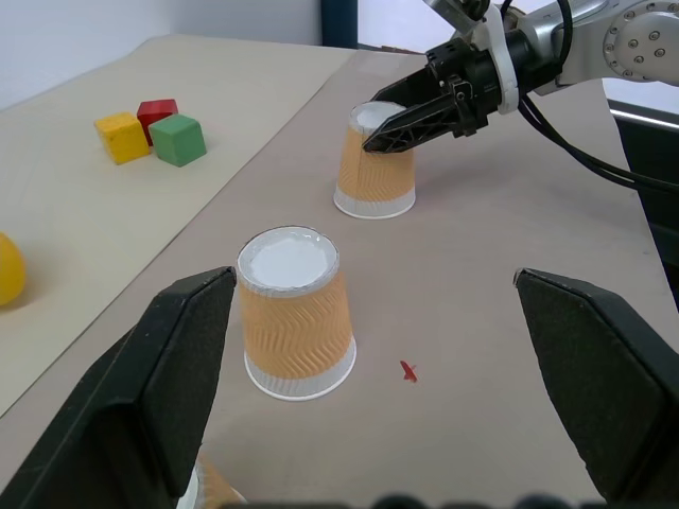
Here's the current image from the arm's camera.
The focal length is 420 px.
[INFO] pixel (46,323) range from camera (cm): 29.6
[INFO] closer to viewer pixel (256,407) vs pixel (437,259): pixel (256,407)
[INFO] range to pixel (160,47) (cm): 81.5
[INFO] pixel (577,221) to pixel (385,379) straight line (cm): 23.9
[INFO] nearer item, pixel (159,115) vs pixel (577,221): pixel (577,221)
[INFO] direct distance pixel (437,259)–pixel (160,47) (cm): 76.5
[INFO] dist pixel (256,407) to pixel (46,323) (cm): 17.4
